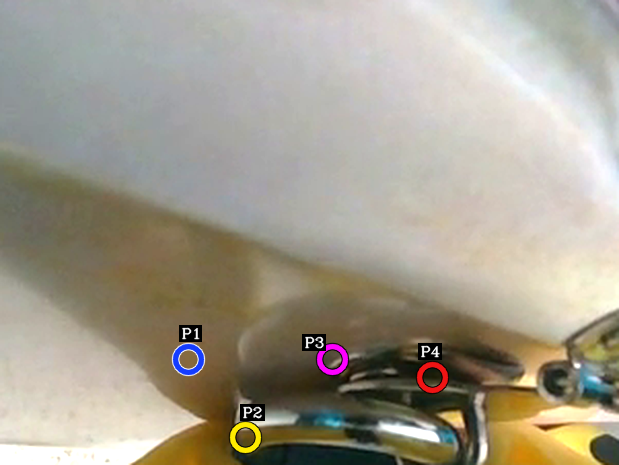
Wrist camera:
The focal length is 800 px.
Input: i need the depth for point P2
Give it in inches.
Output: ~3.3 in
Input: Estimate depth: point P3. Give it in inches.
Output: ~3.2 in
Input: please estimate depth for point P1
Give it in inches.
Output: ~3.2 in
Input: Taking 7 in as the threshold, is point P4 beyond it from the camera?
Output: No
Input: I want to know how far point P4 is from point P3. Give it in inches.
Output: ~0.4 in
